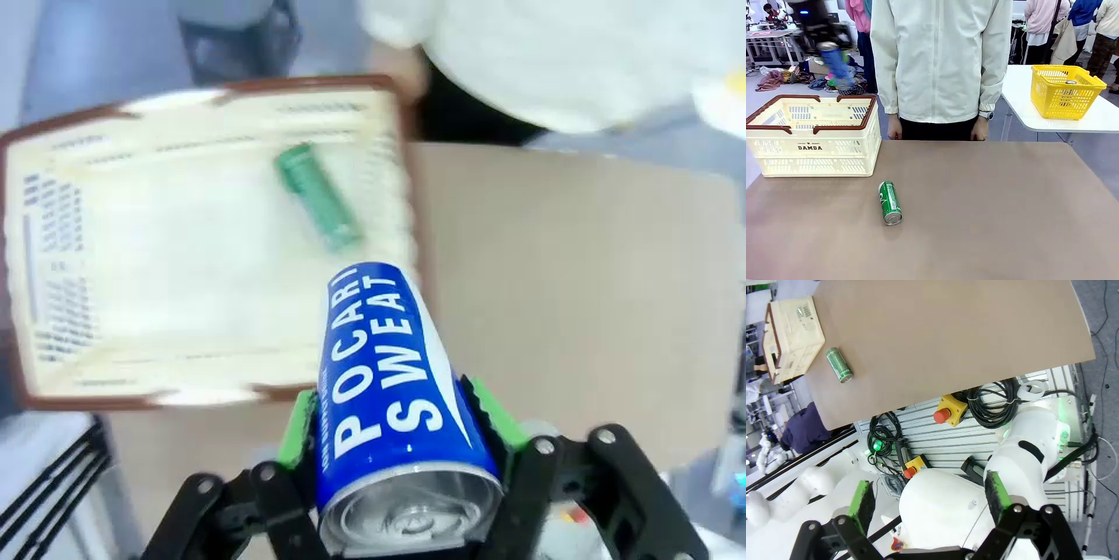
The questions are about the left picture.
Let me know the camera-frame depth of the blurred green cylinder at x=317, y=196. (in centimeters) 46.0 cm or so.
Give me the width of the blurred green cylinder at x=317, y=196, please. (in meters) That'd be about 0.041 m.
